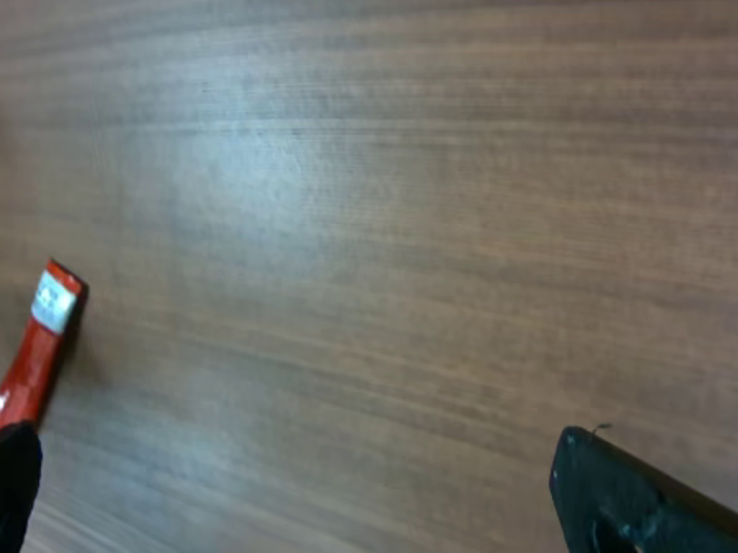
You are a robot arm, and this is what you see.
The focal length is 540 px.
distance left right from fingers to the red packet? In cm, please.
Answer: left 16.9
The red packet is how far from the camera? In cm, please.
Answer: 31.6
